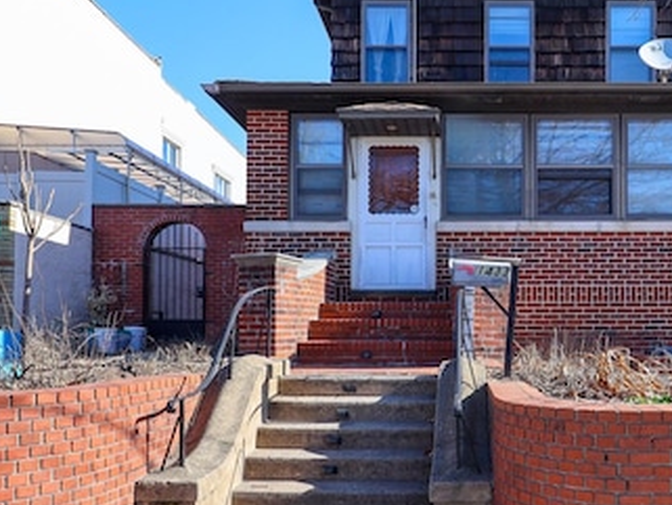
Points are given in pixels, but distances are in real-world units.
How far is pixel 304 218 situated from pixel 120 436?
20.1 ft

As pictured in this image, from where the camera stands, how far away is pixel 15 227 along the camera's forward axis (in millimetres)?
12121

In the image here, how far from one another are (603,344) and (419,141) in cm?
373

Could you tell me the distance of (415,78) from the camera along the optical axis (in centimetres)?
1197

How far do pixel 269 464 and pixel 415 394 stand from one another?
1.39 meters

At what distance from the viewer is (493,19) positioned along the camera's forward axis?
11859mm

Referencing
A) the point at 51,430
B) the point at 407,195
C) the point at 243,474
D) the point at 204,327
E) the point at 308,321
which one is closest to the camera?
the point at 51,430

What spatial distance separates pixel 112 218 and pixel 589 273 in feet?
26.9

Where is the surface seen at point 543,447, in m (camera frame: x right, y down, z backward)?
(1.15, 1.07, -4.24)

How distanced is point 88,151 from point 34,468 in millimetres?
10911

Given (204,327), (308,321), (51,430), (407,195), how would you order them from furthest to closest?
1. (204,327)
2. (407,195)
3. (308,321)
4. (51,430)

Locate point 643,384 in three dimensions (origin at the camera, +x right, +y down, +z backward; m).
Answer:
(2.00, 0.86, -4.86)

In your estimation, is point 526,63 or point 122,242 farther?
point 122,242

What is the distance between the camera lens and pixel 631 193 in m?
10.2

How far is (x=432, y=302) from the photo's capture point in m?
9.87

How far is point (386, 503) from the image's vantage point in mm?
5546

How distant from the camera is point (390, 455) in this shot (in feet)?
19.5

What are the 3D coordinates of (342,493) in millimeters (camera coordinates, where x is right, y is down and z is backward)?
(71, 1662, -5587)

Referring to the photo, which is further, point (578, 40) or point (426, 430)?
point (578, 40)

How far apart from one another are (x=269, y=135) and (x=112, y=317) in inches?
168

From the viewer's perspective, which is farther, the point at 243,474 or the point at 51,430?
the point at 243,474

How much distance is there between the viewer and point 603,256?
33.1 feet

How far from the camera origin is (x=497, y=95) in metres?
10.2
